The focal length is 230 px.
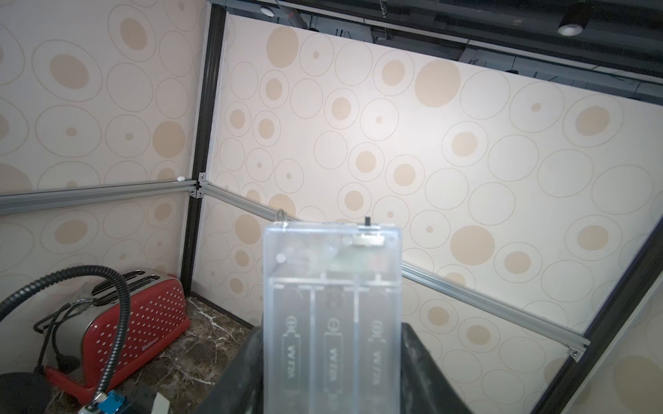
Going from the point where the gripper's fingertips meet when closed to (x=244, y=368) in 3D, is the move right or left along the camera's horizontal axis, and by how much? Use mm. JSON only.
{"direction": "left", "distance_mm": 27}

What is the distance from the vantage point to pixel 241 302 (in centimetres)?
89.3

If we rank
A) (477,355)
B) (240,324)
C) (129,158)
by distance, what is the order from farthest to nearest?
1. (240,324)
2. (477,355)
3. (129,158)

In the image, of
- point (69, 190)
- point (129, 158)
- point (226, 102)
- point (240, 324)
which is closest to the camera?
point (69, 190)

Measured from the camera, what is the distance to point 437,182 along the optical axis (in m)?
0.616

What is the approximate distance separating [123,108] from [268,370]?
743mm

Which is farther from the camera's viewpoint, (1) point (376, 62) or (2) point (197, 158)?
(2) point (197, 158)

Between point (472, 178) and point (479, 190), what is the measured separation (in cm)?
3.5

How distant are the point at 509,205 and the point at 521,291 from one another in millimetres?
216

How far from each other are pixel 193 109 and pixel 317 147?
16.72 inches

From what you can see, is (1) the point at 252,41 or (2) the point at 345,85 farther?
(1) the point at 252,41

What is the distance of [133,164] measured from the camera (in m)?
0.628

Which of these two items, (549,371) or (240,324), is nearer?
(549,371)

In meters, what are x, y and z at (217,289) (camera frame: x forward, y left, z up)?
(0.915, 0.445, -0.310)

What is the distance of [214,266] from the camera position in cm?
90.2

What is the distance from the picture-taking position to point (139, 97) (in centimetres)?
59.1

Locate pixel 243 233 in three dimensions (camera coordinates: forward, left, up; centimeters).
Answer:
(83.7, 31.2, -9.5)

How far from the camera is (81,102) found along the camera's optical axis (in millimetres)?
492

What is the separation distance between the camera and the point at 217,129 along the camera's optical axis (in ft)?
2.592

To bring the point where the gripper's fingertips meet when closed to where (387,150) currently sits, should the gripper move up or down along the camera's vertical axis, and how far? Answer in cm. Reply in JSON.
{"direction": "up", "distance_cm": 19.2}

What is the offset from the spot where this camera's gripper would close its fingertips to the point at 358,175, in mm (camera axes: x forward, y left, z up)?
(580, -82, 133)

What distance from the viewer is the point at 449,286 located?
0.634 meters

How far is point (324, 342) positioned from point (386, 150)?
616 millimetres

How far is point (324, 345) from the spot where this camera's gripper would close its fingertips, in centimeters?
2.6

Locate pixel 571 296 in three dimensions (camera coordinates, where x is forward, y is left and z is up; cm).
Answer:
(57.4, -59.9, -21.2)

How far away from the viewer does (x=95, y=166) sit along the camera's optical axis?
1.807 feet
